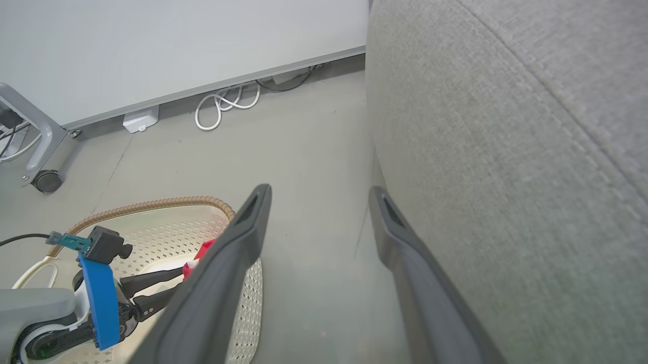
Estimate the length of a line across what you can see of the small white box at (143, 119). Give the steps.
Real size ≈ 10.3 cm
Opposite edges: (123, 125), (158, 115)
Apparent size = √((158 - 123)² + (125 - 115)²) = 36 px
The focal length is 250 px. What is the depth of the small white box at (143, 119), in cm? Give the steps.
Depth = focal length × real size / apparent size = 250 × 10.3 / 36 = 71.5 cm
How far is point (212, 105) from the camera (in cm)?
71.8
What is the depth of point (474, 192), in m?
0.120
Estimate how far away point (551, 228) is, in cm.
8.6
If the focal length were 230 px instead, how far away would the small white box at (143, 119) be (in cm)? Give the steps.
Depth = focal length × real size / apparent size = 230 × 10.3 / 36 = 65.8 cm
